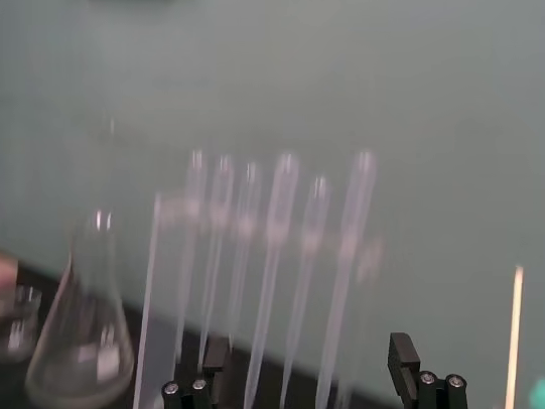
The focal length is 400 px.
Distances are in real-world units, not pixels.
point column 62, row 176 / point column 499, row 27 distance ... 0.909 metres
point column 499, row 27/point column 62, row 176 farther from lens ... point column 62, row 176
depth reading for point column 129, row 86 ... 0.818 metres
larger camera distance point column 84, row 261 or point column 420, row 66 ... point column 420, row 66
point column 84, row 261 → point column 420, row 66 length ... 0.526 metres
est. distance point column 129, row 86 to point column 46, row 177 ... 0.329 metres
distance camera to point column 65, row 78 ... 0.886 metres
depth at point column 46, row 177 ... 0.952 metres
